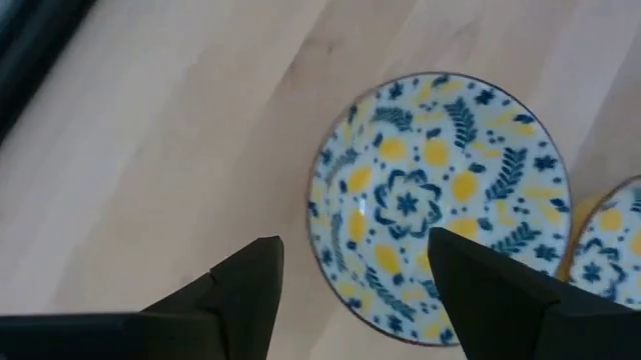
pixel (246,107)–pixel (257,256) distance (centimeters) = 13
estimated depth of pixel (334,55) (centimeters) = 20
pixel (98,21) z distance from camera (centimeters) = 18
pixel (257,256) distance from viewpoint (centimeters) = 8
pixel (578,155) z distance from camera (centimeters) = 22
pixel (441,312) distance from viewpoint (centimeters) = 16
d(pixel (578,155), pixel (334,55)) (centimeters) = 18
